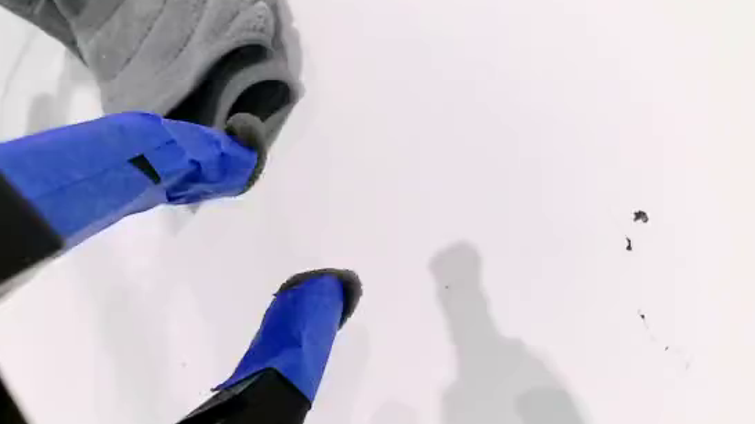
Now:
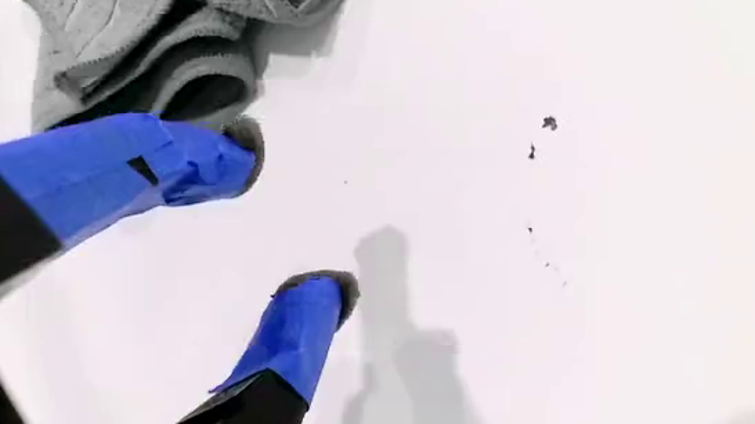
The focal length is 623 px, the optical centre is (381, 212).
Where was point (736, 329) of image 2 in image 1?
out of view
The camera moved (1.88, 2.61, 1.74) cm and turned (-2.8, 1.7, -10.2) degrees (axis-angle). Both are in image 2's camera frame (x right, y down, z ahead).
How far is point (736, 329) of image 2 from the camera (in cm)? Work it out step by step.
In image 1: out of view, so can't triangulate
Estimated depth ≈ 14.5 cm
